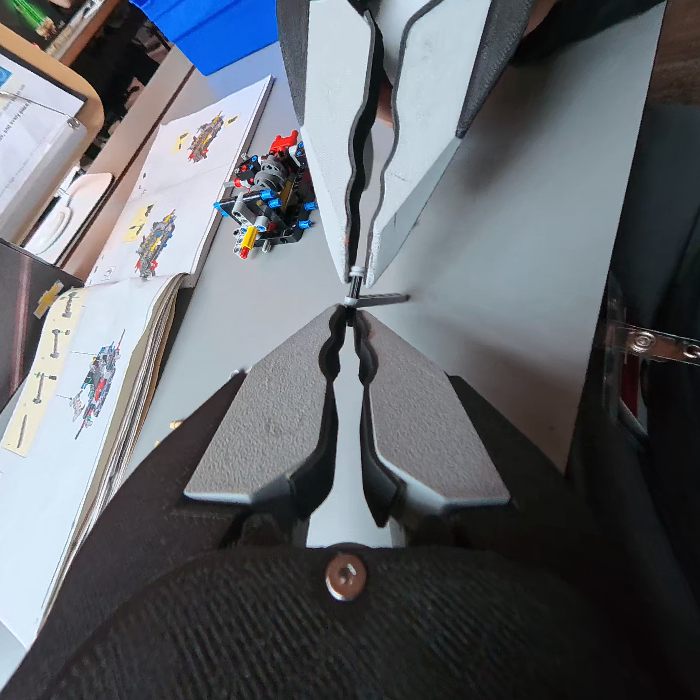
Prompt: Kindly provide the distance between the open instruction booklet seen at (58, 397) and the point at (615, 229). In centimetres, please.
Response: 42.4 cm

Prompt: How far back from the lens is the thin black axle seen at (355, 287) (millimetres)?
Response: 148 mm

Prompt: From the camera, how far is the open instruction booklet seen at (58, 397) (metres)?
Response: 0.305 m

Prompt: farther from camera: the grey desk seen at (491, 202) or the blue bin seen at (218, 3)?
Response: the blue bin

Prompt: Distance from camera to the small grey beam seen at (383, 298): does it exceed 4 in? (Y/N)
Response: Y

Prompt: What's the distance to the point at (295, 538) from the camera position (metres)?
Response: 0.156 m

